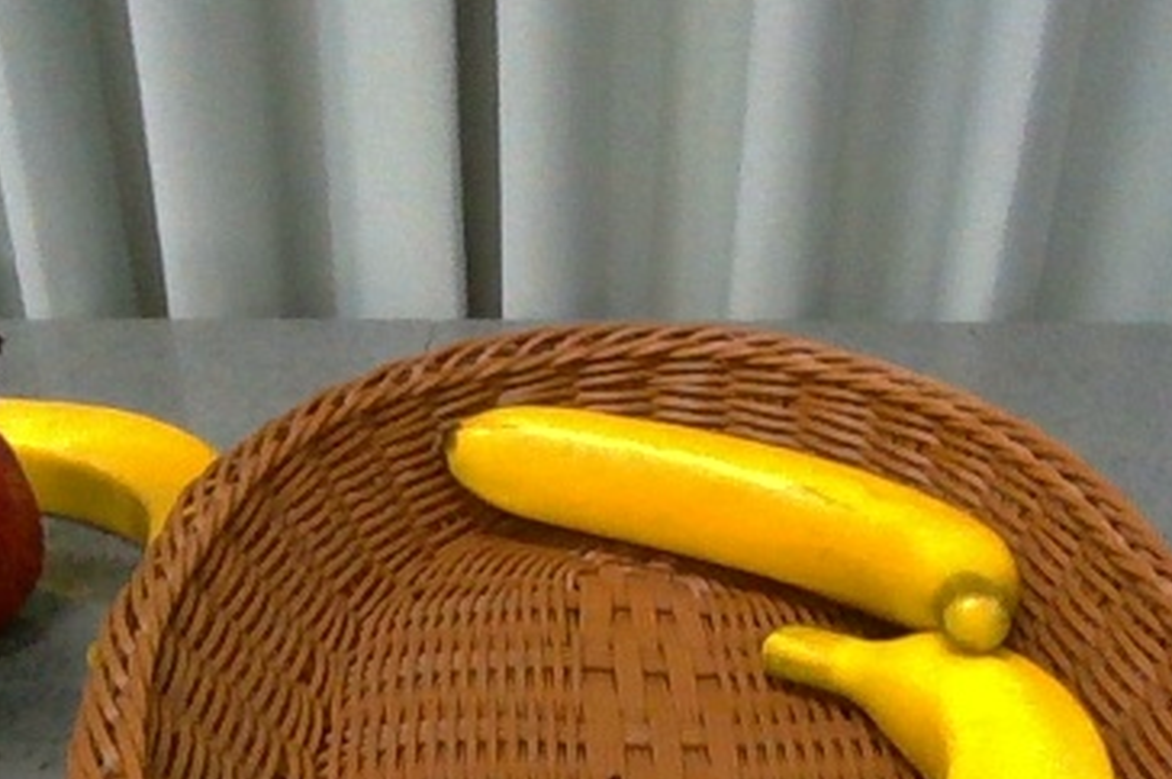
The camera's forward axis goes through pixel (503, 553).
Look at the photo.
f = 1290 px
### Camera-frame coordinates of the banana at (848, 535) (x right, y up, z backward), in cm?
(9.5, 0.5, -35.5)

